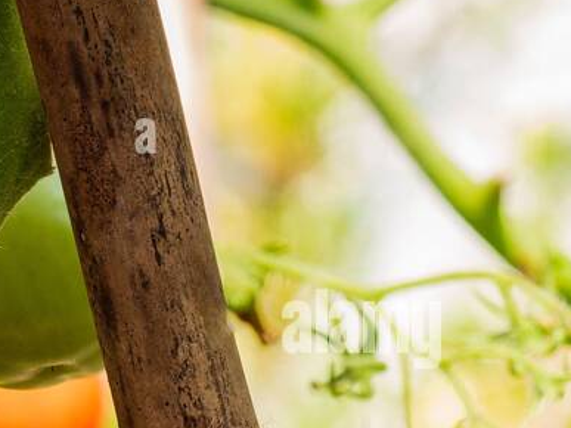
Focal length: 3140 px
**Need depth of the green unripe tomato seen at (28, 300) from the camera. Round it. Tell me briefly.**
Estimated at 67 centimeters.

